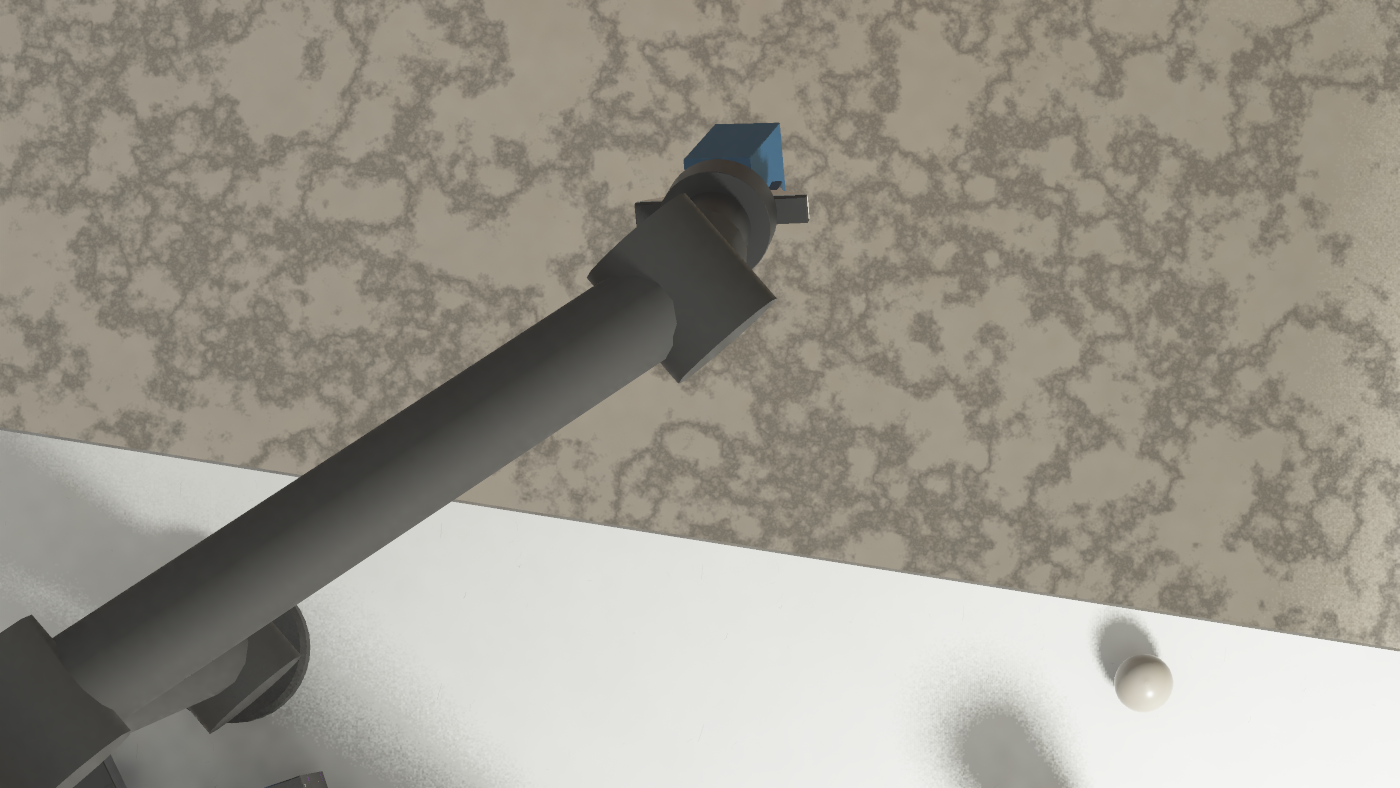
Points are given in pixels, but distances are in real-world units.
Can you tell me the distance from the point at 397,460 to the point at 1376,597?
145.4 cm

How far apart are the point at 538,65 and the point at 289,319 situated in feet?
1.002

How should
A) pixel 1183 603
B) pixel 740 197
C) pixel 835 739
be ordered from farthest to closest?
pixel 1183 603 > pixel 835 739 > pixel 740 197

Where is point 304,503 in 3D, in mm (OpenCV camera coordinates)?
(-222, 62, 2445)

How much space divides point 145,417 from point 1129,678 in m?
1.120

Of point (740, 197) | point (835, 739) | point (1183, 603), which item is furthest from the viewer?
point (1183, 603)

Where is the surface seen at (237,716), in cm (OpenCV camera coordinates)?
(-31.0, 21.6, 291.8)

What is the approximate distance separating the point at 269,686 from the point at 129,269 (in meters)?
0.953

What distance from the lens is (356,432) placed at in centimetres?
371.9

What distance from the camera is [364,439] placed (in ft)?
8.144

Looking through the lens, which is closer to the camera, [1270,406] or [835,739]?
[835,739]

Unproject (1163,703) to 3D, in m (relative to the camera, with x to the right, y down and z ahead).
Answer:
(0.312, 0.208, 2.926)

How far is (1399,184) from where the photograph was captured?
3733 mm

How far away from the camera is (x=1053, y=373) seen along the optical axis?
3.722m

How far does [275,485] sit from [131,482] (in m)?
0.098

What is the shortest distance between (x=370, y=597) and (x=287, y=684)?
0.284ft

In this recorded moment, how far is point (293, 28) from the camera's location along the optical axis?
3743mm

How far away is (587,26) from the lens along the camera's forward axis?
3.743 metres

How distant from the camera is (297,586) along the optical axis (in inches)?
95.94

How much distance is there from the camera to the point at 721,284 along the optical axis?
2.562 m

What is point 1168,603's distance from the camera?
3.708 metres

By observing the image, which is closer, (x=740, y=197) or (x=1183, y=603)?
(x=740, y=197)
